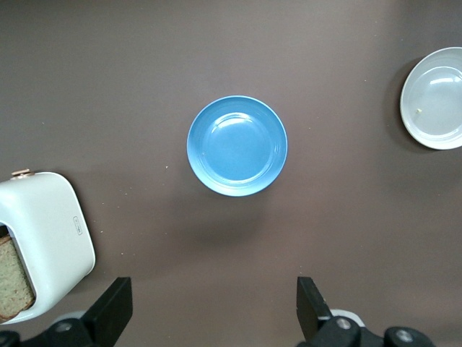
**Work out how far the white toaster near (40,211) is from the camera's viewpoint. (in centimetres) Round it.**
Looks like 46cm.

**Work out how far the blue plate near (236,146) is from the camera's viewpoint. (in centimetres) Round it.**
Looks like 57cm.

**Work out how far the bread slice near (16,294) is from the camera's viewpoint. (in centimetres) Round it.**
Looks like 42cm.

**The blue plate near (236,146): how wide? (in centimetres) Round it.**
I'd put it at 20cm.

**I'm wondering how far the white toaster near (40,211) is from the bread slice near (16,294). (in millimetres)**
My estimate is 127mm.

